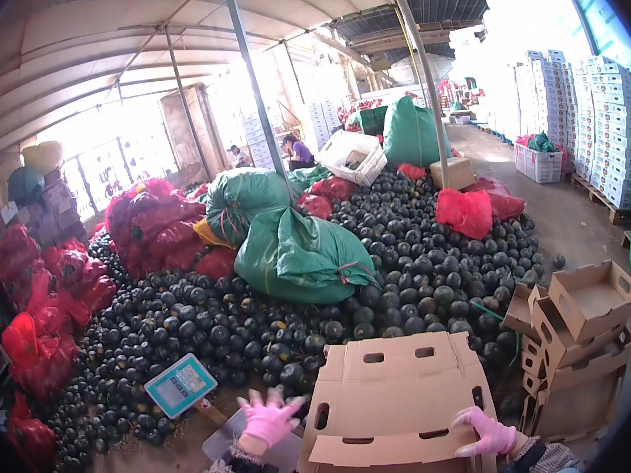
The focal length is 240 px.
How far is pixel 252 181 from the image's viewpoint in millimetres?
1577

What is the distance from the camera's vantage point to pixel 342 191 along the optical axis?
7.389ft

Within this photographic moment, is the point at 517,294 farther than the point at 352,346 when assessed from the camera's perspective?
Yes

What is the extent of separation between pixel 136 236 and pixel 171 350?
1.46 m

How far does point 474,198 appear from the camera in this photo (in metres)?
1.40

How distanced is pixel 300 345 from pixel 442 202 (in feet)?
4.26

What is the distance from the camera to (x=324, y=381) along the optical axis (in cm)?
54.5

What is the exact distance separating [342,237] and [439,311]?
61.6cm

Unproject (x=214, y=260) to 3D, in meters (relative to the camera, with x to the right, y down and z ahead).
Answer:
(-0.784, 0.191, 1.770)

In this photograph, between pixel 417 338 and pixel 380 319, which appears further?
pixel 380 319

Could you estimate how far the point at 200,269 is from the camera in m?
1.80

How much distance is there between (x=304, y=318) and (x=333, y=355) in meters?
0.58

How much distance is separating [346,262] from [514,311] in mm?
828

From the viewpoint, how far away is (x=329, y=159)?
256.0 cm

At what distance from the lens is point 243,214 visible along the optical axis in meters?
1.66

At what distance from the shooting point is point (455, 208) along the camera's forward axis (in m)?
1.46

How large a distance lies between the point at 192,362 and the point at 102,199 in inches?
253.99

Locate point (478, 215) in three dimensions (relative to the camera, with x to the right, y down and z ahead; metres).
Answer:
(1.097, -0.128, 1.354)

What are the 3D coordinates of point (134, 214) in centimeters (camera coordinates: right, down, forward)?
(-183.5, -19.7, 194.5)

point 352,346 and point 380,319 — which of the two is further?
point 380,319

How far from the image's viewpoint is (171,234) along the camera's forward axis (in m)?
1.89
